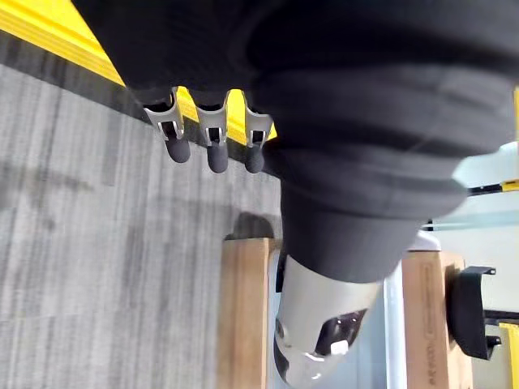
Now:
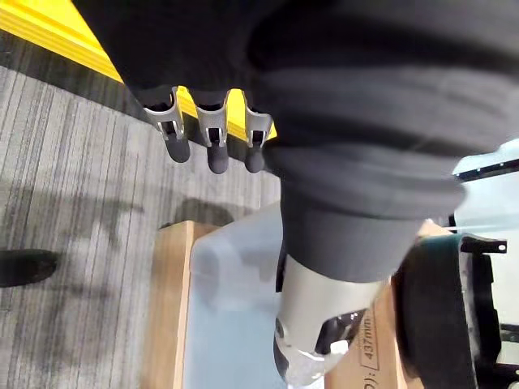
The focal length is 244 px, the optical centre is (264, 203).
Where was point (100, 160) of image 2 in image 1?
[185, 186]
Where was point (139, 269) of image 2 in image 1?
[214, 272]
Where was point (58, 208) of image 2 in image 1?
[161, 227]
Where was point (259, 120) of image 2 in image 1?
on the gripper
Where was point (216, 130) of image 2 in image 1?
on the gripper
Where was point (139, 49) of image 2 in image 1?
on the gripper
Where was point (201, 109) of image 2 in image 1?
on the gripper
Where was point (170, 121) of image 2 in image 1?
on the gripper
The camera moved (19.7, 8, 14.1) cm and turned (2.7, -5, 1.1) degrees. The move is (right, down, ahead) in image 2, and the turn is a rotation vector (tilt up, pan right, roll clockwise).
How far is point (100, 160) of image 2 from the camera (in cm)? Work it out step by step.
Same point in image 1: (185, 186)
Lens distortion: small
Without the rotation = (185, 186) rotated by (-2.7, 5, -1.1) degrees = (208, 199)
Shift in x = 208 - 100 = 108 px
Pixels from centre = 208 - 264 = -56 px
Depth = (focal length * move right - pixels from centre * move ahead) / shift = (244 * 19.7 - (-56) * 14.1) / 108 = (4806.8 - (-789.6)) / 108 = 5596.4 / 108 = 51.8 cm
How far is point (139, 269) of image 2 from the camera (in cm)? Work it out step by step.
Same point in image 1: (214, 272)
Lens distortion: small
Without the rotation = (214, 272) rotated by (-2.7, 5, -1.1) degrees = (237, 284)
Shift in x = 237 - 139 = 98 px
Pixels from centre = 237 - 264 = -27 px
Depth = (focal length * move right - pixels from centre * move ahead) / shift = (244 * 19.7 - (-27) * 14.1) / 98 = (4806.8 - (-380.7)) / 98 = 5187.5 / 98 = 52.9 cm
